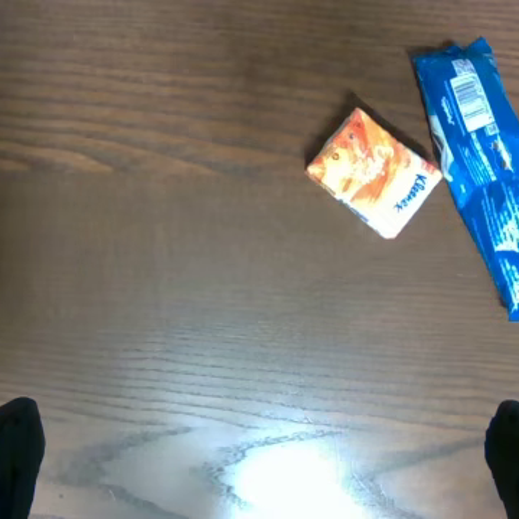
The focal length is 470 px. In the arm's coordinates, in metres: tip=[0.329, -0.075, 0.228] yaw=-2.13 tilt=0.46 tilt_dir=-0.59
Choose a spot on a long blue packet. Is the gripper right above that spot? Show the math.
Long blue packet: pixel (496, 180)
Spot straight below the gripper: (256, 311)
Gap right in the picture ≈ 0.155 m
Gap up in the picture ≈ 0.088 m
Picture right, in the arm's axes = (cos(yaw), sin(yaw)) = (cos(-2.13), sin(-2.13)) = (-0.531, -0.848)
Picture up, in the arm's axes = (-sin(yaw), cos(yaw)) = (0.848, -0.531)
Move = gap right × picture right + gap up × picture up = 0.155 × (-0.531, -0.848) + 0.088 × (0.848, -0.531) = (-0.008, -0.178) m
Target = tip + move = (0.329, -0.075) + (-0.008, -0.178) = (0.321, -0.253) m
Distance to move = √((-0.008)² + (-0.178)²) = 0.178 m
Lined up (within 0.02 m)? 0.178 ≥ 0.02, so no
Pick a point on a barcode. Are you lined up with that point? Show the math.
Barcode: pixel (464, 84)
Spot straight below the gripper: (256, 311)
Gap right in the picture ≈ 0.131 m
Gap up in the picture ≈ 0.148 m
Picture right, in the arm's axes = (cos(yaw), sin(yaw)) = (cos(-2.13), sin(-2.13)) = (-0.531, -0.848)
Picture up, in the arm's axes = (-sin(yaw), cos(yaw)) = (0.848, -0.531)
Move = gap right × picture right + gap up × picture up = 0.131 × (-0.531, -0.848) + 0.148 × (0.848, -0.531) = (0.056, -0.190) m
Target = tip + move = (0.329, -0.075) + (0.056, -0.190) = (0.385, -0.265) m
Distance to move = √(0.056² + (-0.190)²) = 0.198 m
Lined up (within 0.02 m)? 0.198 ≥ 0.02, so no
